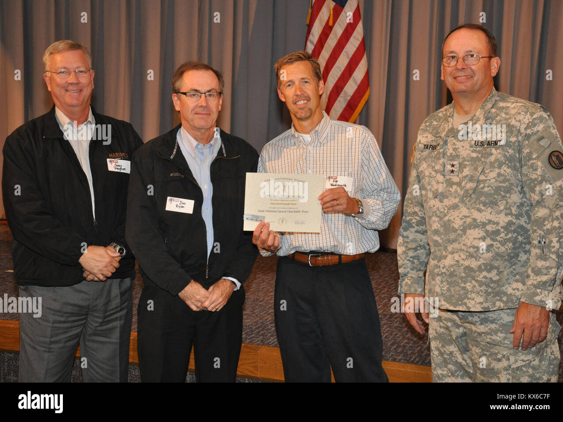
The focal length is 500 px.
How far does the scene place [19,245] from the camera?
256 cm

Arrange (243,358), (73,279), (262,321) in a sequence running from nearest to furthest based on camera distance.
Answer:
(73,279)
(243,358)
(262,321)

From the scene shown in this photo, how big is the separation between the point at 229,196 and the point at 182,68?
0.67 m

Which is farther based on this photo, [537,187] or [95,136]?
[95,136]

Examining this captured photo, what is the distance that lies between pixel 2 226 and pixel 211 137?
6.94 meters

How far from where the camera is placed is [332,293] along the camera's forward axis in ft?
7.98

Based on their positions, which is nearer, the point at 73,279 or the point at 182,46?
the point at 73,279

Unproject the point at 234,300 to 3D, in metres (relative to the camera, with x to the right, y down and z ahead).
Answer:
(-0.23, 0.44, 2.48)

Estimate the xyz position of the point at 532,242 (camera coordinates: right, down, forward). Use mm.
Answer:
(1004, 127, 2009)

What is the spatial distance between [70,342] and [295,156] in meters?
1.48

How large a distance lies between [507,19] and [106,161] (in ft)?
17.6

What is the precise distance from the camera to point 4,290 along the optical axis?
181 inches

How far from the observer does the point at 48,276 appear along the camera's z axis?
2480 millimetres

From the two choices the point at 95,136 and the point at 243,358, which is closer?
the point at 95,136

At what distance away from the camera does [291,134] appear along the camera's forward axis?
2650mm

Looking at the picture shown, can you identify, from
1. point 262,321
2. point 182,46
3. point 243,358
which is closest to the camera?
point 243,358

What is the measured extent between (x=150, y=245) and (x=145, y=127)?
587 centimetres

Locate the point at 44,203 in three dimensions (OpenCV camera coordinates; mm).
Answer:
(-1166, -39, 2490)

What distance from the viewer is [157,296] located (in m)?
2.40

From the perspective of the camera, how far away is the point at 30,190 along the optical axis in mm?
2457

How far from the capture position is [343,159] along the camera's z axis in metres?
2.52

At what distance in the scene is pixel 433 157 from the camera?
2295 millimetres

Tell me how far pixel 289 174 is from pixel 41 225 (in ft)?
3.97
